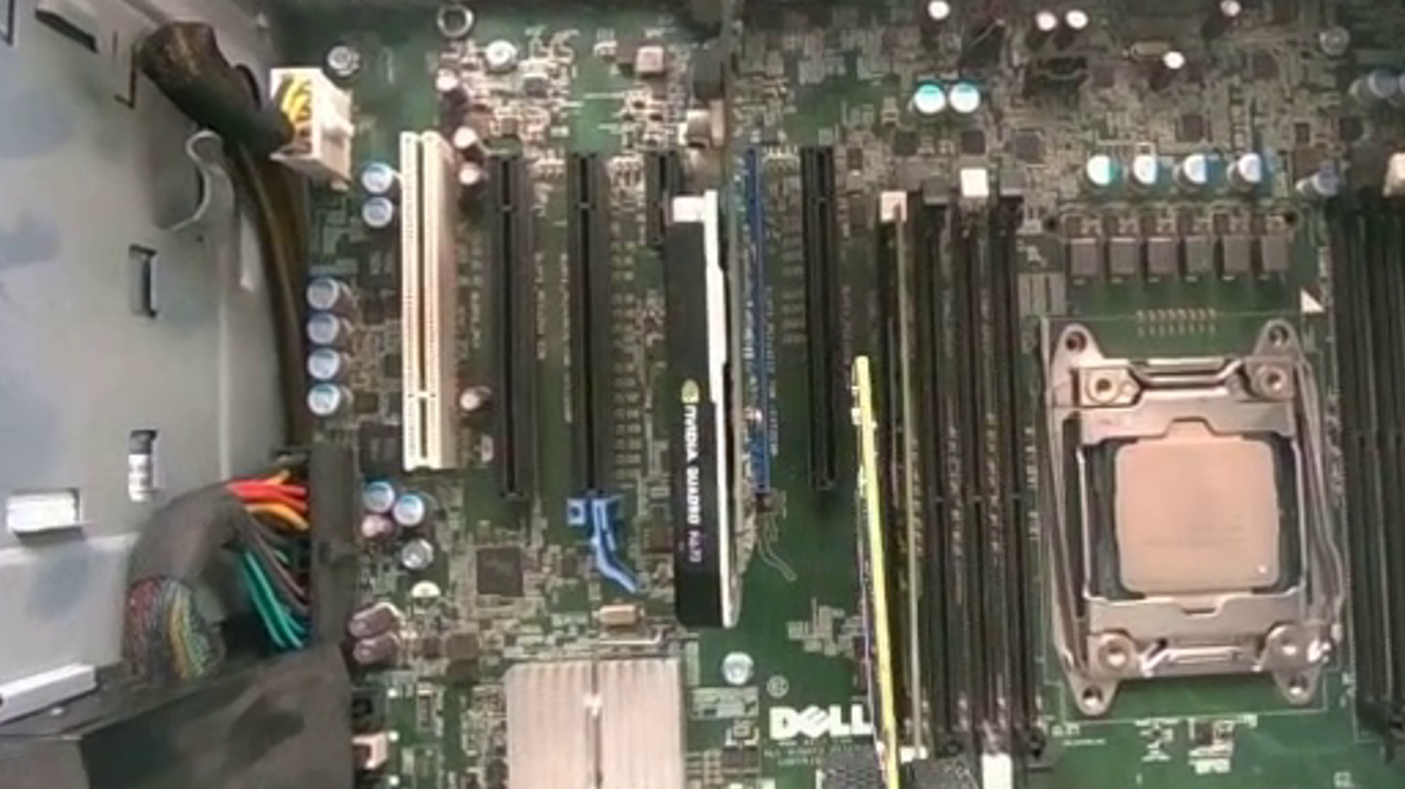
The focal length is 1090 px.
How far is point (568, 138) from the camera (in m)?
0.290
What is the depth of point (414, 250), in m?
0.273
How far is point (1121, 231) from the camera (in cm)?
29.4
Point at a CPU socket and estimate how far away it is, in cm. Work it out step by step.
Location: (1187, 510)
Edge pixels: (1179, 360), (1200, 674)
Size in the image = sqrt((1200 - 1179)^2 + (674 - 360)^2) = 315 px
Physical size ≈ 8.3 cm
Distance from the camera = focal length * physical size / size in the image = 1090 * 8.3 / 315 = 28.7 cm
